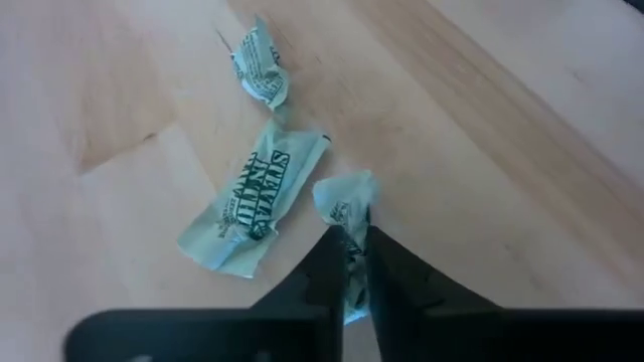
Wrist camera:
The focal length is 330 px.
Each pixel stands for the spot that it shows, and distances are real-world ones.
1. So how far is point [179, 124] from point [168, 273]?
0.058m
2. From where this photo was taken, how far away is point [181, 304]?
0.108m
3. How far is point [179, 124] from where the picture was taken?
0.131m
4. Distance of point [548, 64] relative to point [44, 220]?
0.205m
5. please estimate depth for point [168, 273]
0.112m
